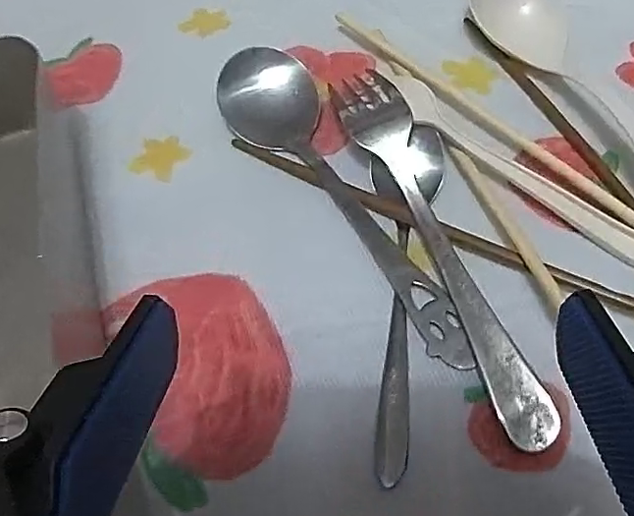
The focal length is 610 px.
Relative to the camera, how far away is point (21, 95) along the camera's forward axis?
0.24 metres

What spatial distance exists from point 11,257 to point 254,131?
11.5 centimetres

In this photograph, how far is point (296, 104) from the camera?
242mm

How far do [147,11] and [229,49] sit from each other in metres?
0.06

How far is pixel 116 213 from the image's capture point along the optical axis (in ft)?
0.78

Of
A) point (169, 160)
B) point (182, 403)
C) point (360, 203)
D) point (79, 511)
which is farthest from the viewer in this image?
point (169, 160)

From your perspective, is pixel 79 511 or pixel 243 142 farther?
pixel 243 142

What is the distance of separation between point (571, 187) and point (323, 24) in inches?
5.94

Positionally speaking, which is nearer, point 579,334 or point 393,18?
point 579,334

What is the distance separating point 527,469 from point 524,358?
0.126 ft

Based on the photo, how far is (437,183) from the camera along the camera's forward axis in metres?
0.23

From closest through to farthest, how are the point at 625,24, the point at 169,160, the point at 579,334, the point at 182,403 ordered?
1. the point at 579,334
2. the point at 182,403
3. the point at 169,160
4. the point at 625,24

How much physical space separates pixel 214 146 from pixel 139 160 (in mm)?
34

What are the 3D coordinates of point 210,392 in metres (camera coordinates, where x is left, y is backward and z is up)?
(0.036, -0.198, -0.046)

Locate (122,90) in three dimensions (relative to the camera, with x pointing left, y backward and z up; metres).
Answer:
(0.096, -0.274, 0.077)

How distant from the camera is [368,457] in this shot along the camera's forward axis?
0.605ft

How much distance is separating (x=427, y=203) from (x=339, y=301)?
4.9cm

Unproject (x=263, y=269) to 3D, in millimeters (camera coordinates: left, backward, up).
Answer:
(20, -221, -5)

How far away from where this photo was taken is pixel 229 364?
0.20m

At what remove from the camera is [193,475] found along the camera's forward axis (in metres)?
0.18

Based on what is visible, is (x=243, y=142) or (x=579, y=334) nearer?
(x=579, y=334)

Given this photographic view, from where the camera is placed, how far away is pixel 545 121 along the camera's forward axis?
0.822 feet

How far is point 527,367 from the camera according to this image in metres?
0.19
